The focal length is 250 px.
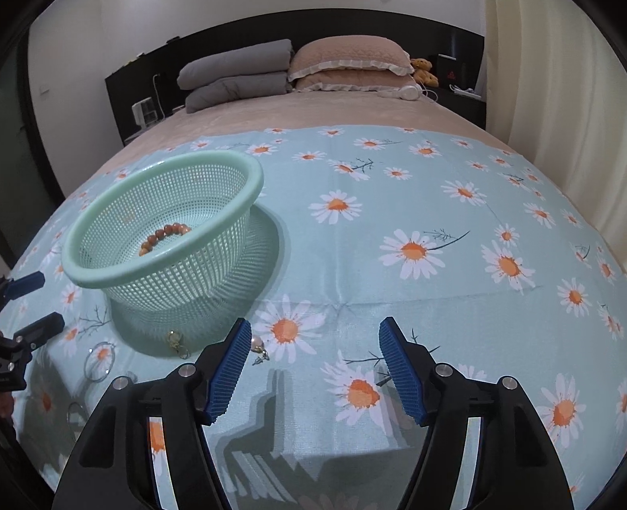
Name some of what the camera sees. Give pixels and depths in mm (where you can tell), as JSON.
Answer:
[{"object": "pearl earring", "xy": [258, 346], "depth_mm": 166}, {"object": "mint mesh basket", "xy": [166, 234]}, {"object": "daisy-print cloth", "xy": [392, 218], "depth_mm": 246}]

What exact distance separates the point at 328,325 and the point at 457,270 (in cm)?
12.3

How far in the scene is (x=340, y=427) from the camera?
0.121 m

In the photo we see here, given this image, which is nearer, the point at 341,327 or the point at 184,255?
the point at 184,255

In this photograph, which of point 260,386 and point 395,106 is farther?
point 395,106

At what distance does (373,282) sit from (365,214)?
8.8 cm

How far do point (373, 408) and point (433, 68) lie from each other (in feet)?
6.085

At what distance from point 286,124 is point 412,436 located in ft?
2.075

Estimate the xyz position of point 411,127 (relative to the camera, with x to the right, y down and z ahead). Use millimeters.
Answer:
(238, -309, 502)

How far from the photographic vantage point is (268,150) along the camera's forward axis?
0.407 metres

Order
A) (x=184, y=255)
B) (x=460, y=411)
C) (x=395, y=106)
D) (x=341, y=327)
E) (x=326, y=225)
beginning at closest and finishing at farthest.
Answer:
(x=460, y=411) → (x=184, y=255) → (x=341, y=327) → (x=326, y=225) → (x=395, y=106)

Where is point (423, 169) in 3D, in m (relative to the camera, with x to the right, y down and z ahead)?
(0.165, -0.129, 0.329)

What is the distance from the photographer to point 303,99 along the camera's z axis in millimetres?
867

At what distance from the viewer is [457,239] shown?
21.6cm

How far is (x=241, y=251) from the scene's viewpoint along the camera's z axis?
0.210m

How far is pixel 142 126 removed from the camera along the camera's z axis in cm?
123.5

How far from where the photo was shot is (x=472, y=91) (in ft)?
3.583

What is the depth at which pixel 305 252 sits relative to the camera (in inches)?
8.76
